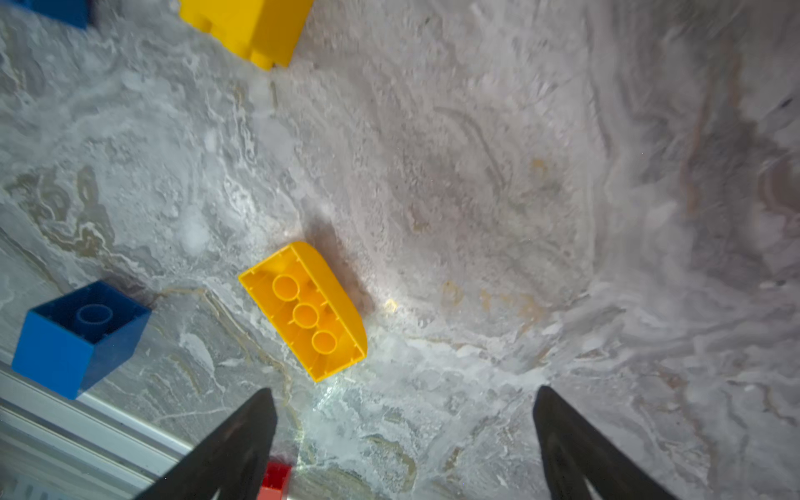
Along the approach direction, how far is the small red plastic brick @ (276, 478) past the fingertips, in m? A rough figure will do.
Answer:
The small red plastic brick @ (276, 478) is 0.04 meters ahead.
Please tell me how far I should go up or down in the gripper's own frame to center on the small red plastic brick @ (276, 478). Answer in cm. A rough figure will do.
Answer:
The TCP, moving up or down in the tool frame to center on the small red plastic brick @ (276, 478), needs to go 13 centimeters down.
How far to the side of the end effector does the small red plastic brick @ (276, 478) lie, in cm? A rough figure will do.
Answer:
From here, 8 centimeters to the left.
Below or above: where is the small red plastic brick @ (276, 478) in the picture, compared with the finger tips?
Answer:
The small red plastic brick @ (276, 478) appears below the finger tips in the picture.
